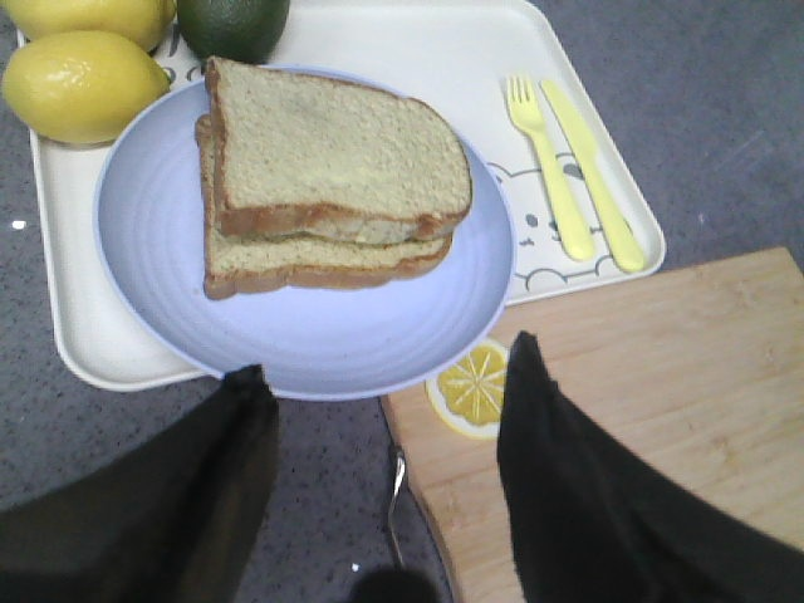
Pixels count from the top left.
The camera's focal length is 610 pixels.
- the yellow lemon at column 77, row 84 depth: 31 cm.
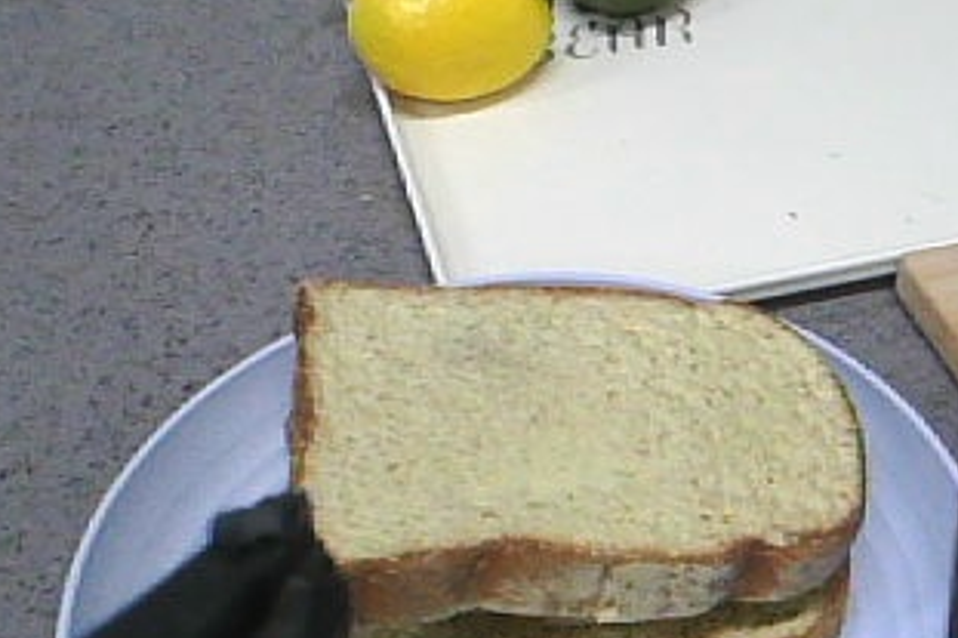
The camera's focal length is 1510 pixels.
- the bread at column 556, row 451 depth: 36 cm.
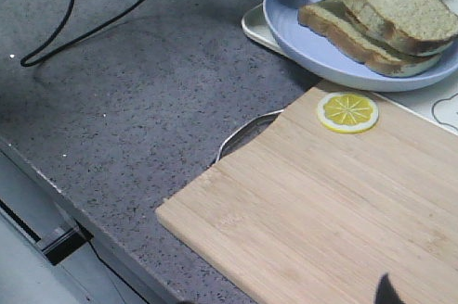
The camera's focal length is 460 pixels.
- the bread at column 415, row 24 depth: 45 cm.
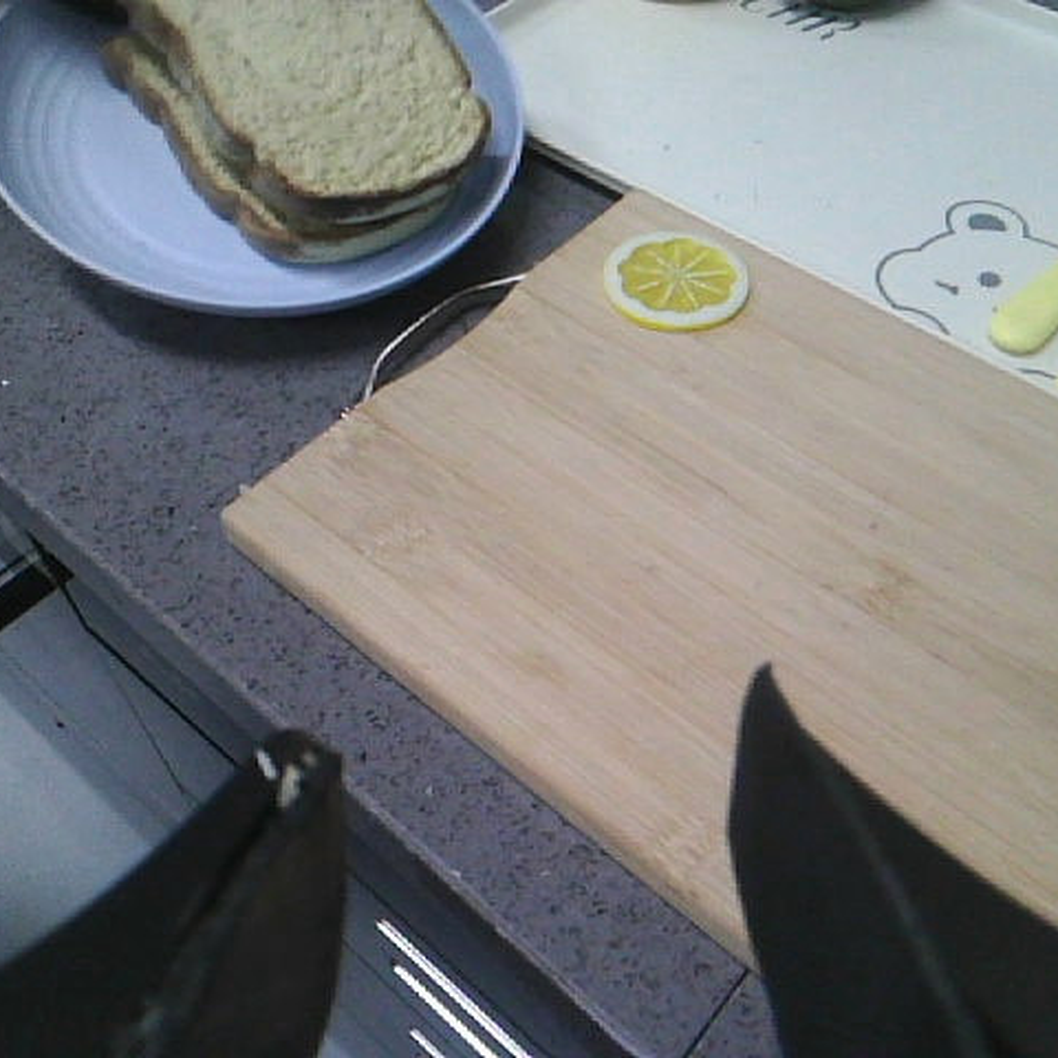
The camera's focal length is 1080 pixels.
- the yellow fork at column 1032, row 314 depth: 44 cm.
